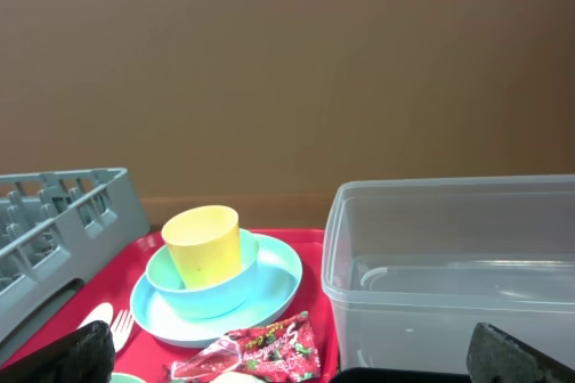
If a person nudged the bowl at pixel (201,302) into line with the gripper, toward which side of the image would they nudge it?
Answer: right
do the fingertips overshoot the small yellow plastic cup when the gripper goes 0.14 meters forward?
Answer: no
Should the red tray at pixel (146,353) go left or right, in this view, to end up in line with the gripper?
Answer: right
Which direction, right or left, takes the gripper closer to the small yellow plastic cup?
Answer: left
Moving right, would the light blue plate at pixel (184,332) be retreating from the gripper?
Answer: no
